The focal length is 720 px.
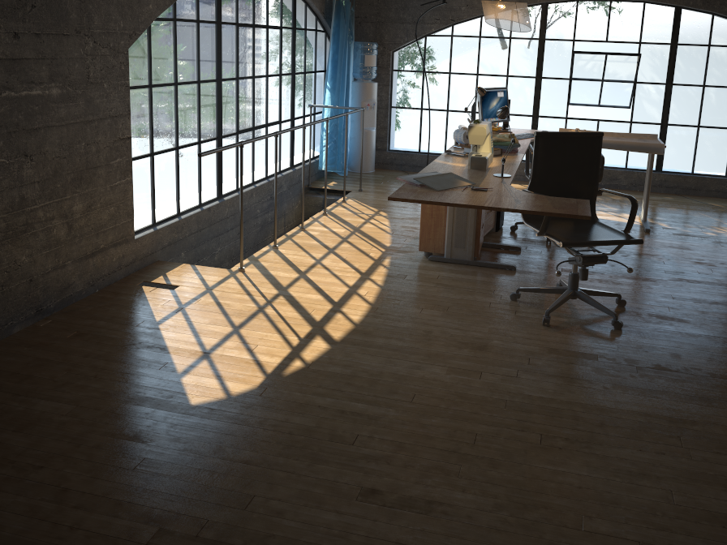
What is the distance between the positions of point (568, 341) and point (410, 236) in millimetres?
2082

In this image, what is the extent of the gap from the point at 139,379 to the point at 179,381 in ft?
0.58

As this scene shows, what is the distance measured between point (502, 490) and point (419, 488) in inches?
11.2

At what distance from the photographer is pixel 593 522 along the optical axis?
2379 millimetres

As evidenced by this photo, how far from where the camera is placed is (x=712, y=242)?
5.72 metres

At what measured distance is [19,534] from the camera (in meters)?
2.26

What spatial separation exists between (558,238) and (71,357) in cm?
250

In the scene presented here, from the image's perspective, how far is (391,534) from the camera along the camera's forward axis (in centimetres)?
230

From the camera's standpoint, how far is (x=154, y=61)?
27.6 metres

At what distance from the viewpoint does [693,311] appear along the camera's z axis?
4229 mm

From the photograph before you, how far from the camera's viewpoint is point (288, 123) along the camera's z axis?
73.9ft

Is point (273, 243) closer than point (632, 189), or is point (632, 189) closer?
point (273, 243)

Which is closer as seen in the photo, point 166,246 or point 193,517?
point 193,517

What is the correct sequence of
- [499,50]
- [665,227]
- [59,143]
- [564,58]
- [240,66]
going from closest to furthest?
1. [59,143]
2. [665,227]
3. [564,58]
4. [499,50]
5. [240,66]

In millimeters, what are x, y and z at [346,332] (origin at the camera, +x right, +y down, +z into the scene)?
(-85, 308, 3763)

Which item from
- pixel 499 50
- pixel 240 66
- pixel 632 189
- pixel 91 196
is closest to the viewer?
pixel 91 196

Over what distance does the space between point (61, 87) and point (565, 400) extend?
2.91 meters

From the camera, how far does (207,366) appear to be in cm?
334

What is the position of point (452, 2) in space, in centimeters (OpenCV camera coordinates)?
(98, -299, 764)

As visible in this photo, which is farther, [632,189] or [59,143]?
[632,189]

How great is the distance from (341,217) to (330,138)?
5.36ft

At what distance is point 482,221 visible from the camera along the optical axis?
4.98 m

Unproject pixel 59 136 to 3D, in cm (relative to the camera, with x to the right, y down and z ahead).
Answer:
(-158, -71, 371)
